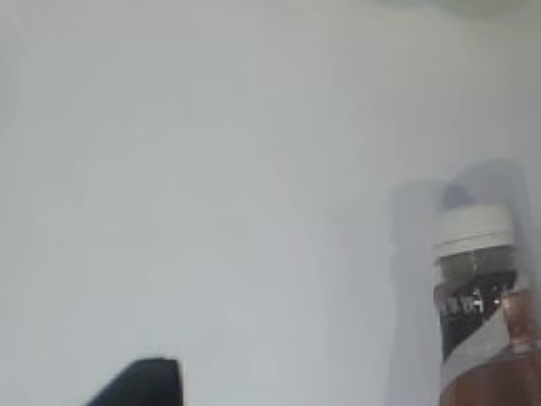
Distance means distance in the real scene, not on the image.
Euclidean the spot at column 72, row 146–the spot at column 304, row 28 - 10.8 cm
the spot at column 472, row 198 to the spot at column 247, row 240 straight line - 9.5 cm
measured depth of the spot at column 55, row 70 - 44.7 cm
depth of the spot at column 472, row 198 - 42.3 cm
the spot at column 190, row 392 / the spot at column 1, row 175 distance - 11.9 cm
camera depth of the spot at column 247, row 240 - 43.2 cm
